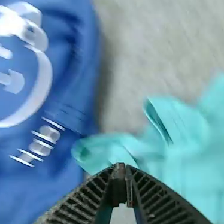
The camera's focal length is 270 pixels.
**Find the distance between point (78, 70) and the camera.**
0.273 m

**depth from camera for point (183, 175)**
0.267 m

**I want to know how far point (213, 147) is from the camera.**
0.268 m

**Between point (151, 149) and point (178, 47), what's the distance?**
0.114 m

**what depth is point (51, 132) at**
0.267 m

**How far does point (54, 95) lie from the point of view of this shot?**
0.264 m

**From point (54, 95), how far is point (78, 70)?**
0.034 m

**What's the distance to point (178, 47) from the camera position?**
0.293 m

